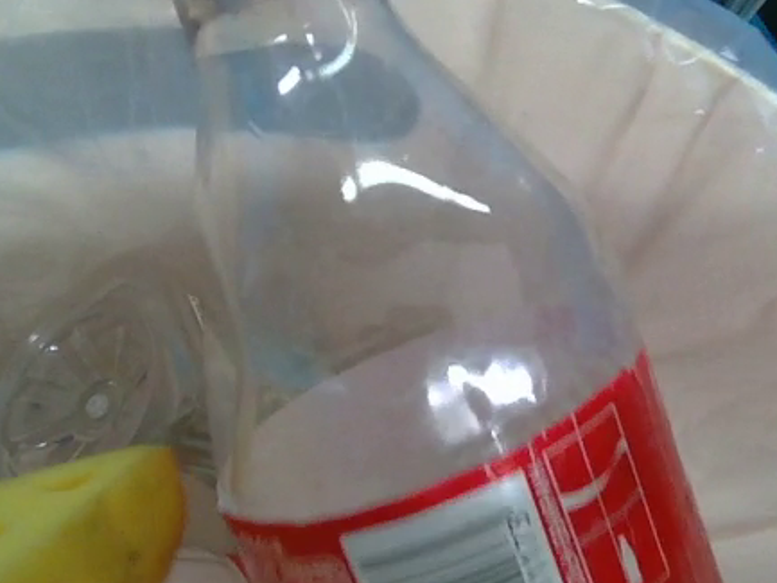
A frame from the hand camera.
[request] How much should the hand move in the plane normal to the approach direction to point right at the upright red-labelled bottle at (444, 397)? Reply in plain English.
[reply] 5 millimetres to the left and 19 millimetres up, then it's aligned.
